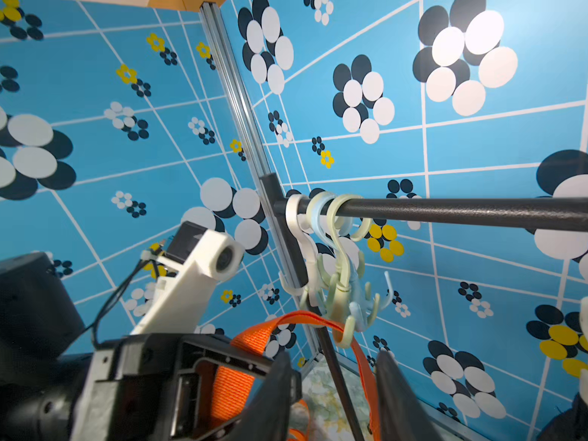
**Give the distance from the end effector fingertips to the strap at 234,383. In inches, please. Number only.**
4.2

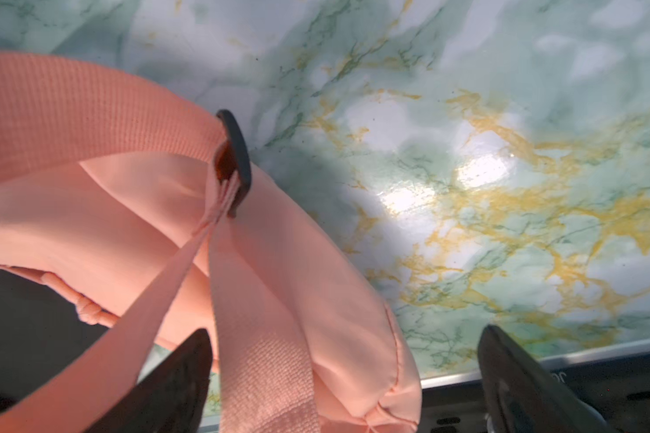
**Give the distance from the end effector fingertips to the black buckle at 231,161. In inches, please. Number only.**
3.1

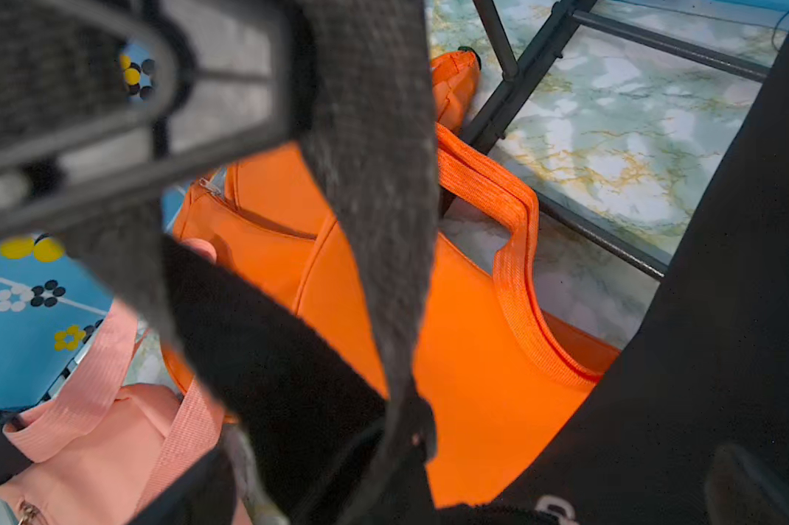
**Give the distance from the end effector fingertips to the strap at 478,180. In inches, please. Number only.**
13.1

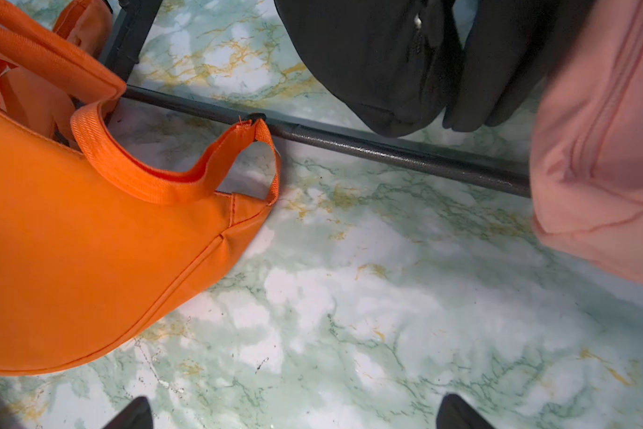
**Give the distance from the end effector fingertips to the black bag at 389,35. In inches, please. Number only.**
6.2

